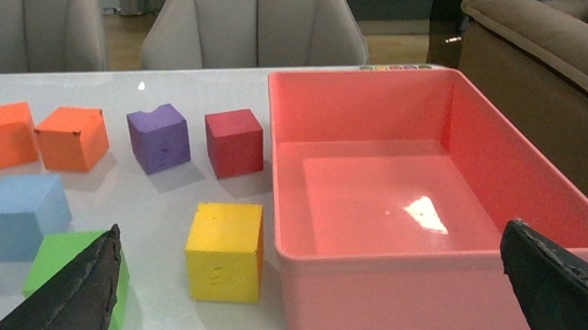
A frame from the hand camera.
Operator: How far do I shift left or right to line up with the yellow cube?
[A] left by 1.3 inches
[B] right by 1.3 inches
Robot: A
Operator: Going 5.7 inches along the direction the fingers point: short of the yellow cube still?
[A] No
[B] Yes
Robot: B
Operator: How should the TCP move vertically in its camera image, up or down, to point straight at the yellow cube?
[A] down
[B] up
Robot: A
